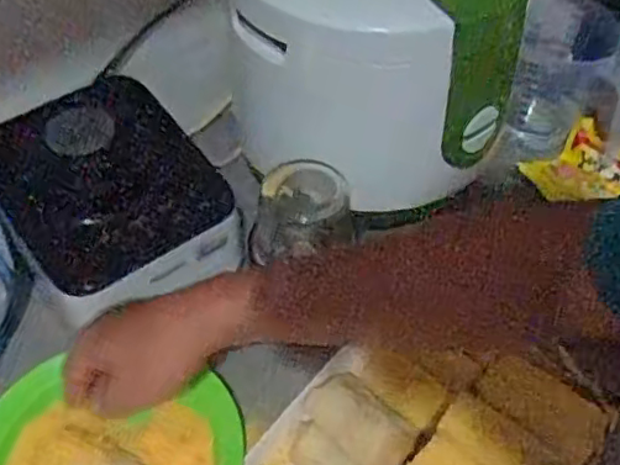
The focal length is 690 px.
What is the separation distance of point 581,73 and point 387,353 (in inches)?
14.50

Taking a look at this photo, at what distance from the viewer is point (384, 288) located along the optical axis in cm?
56.9

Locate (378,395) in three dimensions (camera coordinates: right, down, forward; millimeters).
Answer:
(57, 135, 562)

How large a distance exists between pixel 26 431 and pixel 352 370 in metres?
0.263

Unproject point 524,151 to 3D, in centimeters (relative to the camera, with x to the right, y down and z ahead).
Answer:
(23.7, -8.9, 75.7)

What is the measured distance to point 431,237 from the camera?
21.64 inches

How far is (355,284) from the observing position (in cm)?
57.3

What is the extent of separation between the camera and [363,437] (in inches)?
20.54

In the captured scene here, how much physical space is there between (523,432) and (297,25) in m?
0.338

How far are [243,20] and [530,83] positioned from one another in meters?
0.331

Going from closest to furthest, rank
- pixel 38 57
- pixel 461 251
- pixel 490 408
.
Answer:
pixel 490 408 < pixel 461 251 < pixel 38 57

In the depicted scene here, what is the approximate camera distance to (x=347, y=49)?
1.712 ft

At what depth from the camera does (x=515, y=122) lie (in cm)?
74.4

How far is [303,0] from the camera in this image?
510 millimetres

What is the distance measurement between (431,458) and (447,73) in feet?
0.943

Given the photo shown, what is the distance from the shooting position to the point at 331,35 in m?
0.513

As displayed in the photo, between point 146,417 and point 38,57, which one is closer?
point 146,417

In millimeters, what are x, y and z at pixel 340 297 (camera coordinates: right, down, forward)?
(26, 55, 576)

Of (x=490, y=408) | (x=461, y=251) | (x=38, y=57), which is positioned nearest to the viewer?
(x=490, y=408)

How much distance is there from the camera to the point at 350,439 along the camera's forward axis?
52.3cm

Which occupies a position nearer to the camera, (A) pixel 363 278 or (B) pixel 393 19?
(B) pixel 393 19

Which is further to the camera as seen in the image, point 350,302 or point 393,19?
point 350,302

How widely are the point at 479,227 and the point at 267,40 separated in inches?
8.73
